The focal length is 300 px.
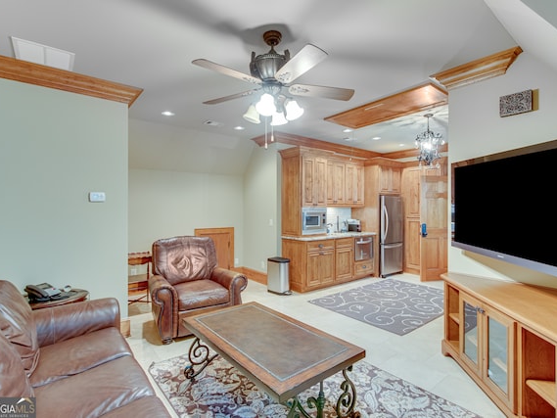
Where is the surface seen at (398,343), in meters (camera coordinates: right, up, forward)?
(1.27, -1.42, 3.12)

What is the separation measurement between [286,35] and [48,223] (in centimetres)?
282

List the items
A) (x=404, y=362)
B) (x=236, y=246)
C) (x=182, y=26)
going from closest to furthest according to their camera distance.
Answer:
(x=182, y=26) → (x=404, y=362) → (x=236, y=246)

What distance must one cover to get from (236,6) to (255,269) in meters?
4.79

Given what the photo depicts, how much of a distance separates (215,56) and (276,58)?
682mm

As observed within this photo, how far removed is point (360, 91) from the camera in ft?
10.7

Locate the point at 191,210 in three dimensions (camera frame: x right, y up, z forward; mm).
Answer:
(-1676, -37, 5828)

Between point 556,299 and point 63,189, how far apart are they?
4257mm

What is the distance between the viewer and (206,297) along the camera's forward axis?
3.37 meters

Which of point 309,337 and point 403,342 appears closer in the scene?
point 309,337

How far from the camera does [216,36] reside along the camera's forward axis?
2.27 m

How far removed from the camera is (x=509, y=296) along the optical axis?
2077mm

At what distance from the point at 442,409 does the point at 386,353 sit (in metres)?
0.86

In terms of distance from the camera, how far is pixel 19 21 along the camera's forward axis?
212cm

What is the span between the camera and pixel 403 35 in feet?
7.18

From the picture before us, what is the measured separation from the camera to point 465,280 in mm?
2546

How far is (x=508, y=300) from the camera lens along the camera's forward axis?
200cm

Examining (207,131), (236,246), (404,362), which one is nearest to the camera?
(404,362)

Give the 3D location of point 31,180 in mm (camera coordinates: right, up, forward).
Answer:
(-2343, 270, 2914)

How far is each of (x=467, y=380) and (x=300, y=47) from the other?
119 inches

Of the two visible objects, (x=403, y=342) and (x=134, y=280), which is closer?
(x=403, y=342)

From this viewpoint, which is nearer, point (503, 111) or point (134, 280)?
point (503, 111)

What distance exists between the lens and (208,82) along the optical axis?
10.1ft
